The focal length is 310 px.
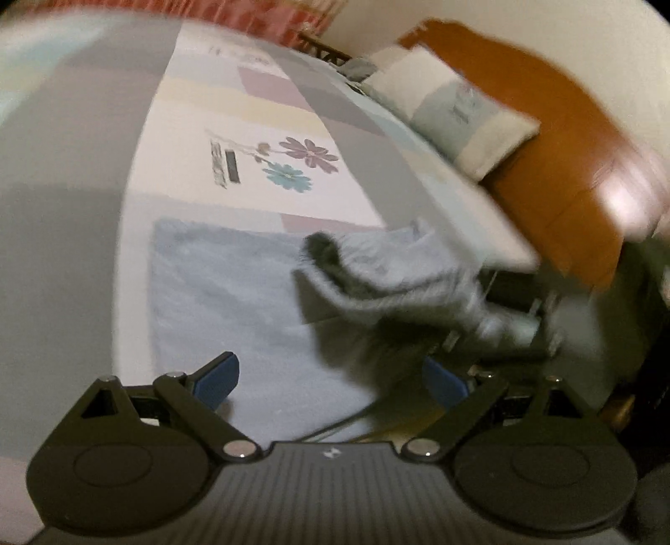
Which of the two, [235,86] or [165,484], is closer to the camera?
[165,484]

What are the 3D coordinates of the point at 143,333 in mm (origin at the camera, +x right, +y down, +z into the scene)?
(-130, 36, 183)

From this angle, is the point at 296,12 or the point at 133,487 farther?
the point at 296,12

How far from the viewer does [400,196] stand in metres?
0.548

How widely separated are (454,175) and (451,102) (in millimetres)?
295

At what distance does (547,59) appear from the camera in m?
0.836

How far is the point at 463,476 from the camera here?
0.048m

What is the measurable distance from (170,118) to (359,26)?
2.416m

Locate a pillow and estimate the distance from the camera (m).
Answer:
(452,122), 0.910 m

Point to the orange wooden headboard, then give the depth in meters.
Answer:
(565, 168), 0.803 meters

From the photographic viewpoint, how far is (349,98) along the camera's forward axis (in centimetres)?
89.6

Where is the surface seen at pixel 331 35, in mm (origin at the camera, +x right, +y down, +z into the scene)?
(-14, -1927, 1914)

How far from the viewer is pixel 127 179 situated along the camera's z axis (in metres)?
0.253

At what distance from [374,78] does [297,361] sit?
4.071 ft

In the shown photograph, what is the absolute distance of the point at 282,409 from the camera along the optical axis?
0.200m

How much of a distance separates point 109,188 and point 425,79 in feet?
3.702

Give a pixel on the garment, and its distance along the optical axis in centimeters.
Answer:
(218, 285), 23.1 centimeters

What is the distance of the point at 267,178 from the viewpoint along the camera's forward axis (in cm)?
37.6

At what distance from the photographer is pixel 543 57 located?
84.8 cm

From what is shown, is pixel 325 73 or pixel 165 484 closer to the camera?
pixel 165 484
